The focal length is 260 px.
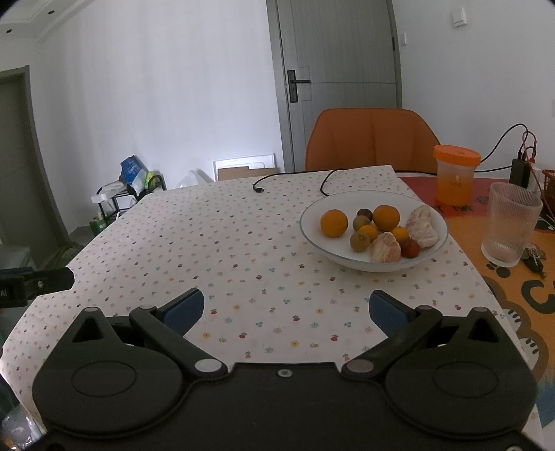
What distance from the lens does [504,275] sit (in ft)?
0.834

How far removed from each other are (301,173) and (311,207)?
0.293 metres

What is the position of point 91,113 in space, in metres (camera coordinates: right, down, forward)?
(-1.710, -1.028, 1.634)

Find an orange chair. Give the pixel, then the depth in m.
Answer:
[372,139], 0.812 m

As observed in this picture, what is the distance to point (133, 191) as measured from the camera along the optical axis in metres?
1.789

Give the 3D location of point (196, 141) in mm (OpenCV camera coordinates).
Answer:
(-670, -669, 1795)

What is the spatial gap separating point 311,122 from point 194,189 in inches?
50.49

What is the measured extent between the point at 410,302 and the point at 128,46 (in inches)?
93.09

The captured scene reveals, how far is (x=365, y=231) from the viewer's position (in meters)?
0.344

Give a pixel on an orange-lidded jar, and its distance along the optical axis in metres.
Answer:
(455,175), 0.411 metres

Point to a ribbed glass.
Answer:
(509, 223)

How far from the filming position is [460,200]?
43.2cm

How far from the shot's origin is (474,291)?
24.0 cm

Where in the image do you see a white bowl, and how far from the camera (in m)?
[313,221], 0.373 m

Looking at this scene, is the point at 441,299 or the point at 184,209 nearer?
the point at 441,299

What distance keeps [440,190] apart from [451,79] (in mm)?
922

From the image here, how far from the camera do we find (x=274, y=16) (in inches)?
52.12

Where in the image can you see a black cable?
(257,189)

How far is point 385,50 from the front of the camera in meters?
1.395

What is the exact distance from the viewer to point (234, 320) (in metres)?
0.260

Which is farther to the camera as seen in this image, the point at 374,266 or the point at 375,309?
the point at 374,266

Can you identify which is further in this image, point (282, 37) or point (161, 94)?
point (161, 94)
